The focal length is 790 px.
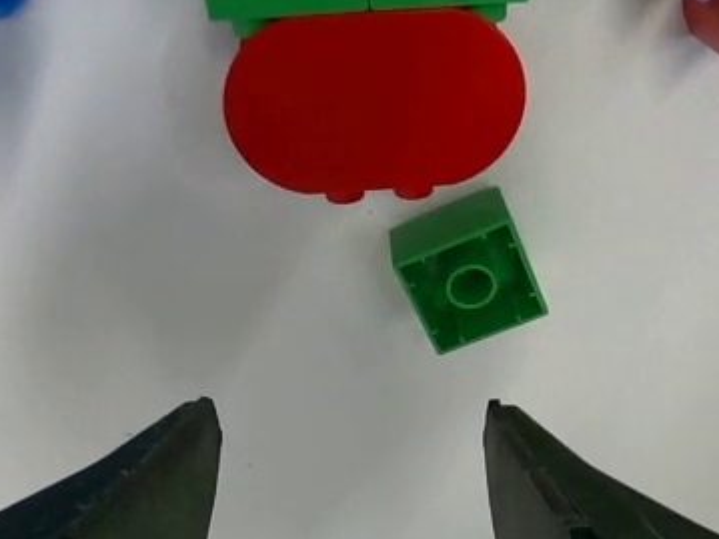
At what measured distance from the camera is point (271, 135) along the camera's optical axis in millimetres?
170

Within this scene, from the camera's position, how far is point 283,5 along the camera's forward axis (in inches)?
6.14

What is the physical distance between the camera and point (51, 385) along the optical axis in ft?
0.790

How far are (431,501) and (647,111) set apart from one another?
0.149 meters

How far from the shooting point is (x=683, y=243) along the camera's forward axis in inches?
8.63

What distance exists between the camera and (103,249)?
0.217 metres

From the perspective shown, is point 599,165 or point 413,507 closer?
point 599,165

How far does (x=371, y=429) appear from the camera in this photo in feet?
0.828

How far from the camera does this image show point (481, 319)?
8.17 inches

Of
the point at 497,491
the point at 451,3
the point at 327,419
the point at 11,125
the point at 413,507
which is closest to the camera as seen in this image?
the point at 497,491

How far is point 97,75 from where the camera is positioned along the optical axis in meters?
0.193

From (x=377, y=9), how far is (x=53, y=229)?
0.110 m

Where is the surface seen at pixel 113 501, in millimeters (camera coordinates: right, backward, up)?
(-29, -93, -28)

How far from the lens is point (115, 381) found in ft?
0.789

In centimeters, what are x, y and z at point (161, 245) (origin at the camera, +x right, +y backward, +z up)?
(-5.4, -21.7, 0.6)

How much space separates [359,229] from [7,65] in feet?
0.311

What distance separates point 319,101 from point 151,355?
10.7 centimetres

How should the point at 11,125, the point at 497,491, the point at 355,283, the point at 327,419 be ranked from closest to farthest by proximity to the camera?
the point at 497,491 < the point at 11,125 < the point at 355,283 < the point at 327,419

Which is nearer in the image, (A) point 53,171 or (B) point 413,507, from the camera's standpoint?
(A) point 53,171

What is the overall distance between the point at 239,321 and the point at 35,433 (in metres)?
0.081

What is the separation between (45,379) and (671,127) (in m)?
0.193

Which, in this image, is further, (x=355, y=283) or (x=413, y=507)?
(x=413, y=507)

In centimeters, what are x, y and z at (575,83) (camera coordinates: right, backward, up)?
(5.4, -19.5, 4.6)
